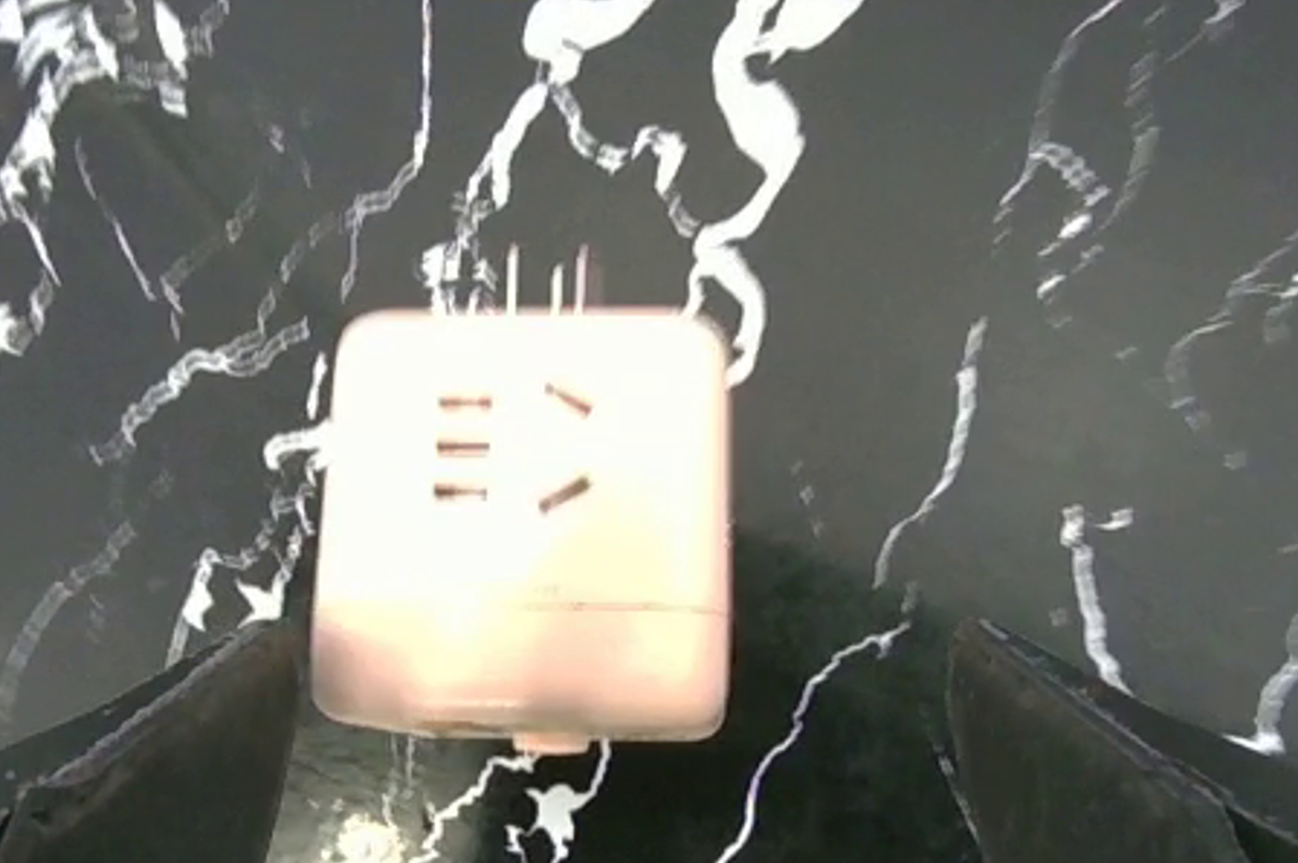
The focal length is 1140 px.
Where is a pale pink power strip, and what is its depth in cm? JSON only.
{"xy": [525, 482], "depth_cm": 15.3}
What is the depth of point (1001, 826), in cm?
12.8
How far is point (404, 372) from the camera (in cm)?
15.8
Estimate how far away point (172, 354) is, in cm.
22.5
